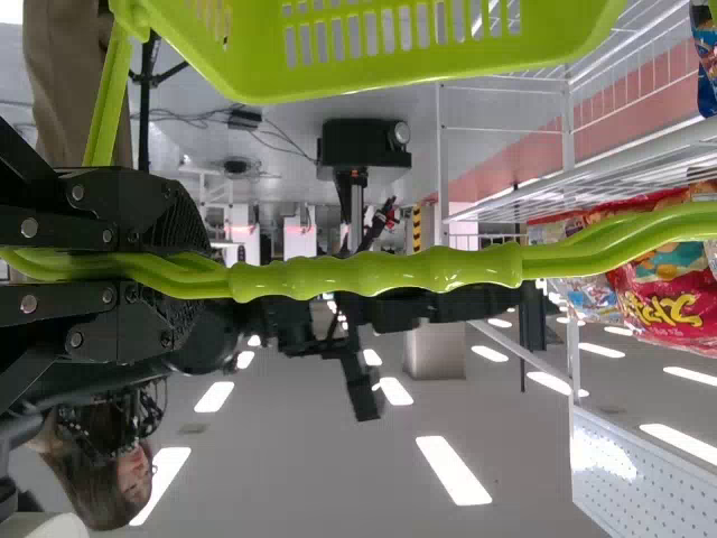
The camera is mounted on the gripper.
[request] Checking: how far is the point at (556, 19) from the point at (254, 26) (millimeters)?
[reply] about 191 millimeters
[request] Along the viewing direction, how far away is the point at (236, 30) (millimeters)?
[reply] about 280 millimeters
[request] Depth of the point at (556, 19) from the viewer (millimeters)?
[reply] about 265 millimeters
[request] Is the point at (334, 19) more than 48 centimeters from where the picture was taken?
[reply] nope
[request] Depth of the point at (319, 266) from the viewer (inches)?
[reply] about 5.3 inches
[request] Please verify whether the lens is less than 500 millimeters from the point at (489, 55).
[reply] yep
